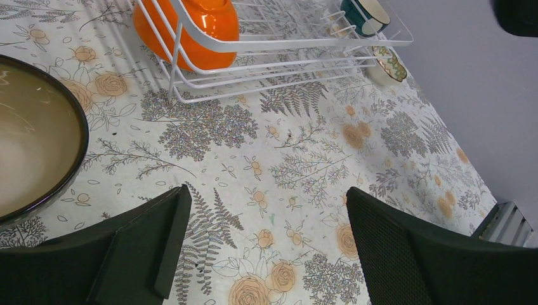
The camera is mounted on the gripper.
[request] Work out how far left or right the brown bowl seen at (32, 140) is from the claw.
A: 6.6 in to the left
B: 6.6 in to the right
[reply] A
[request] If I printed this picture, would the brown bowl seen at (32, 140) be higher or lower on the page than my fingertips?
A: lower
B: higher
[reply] B
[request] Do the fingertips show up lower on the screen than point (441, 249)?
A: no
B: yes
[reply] A
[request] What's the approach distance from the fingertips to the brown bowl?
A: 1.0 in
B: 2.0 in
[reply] B
